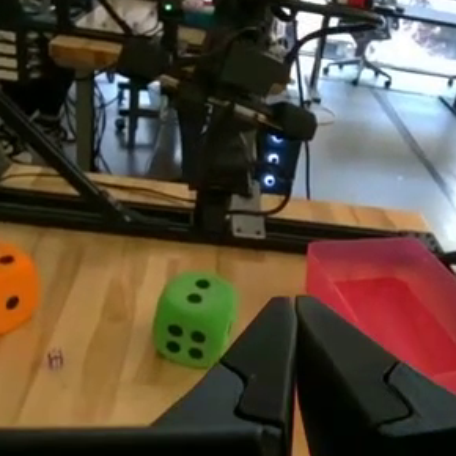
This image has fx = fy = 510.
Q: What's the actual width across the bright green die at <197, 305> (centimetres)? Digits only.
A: 8.1
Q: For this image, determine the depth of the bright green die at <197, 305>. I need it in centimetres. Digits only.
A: 55.1
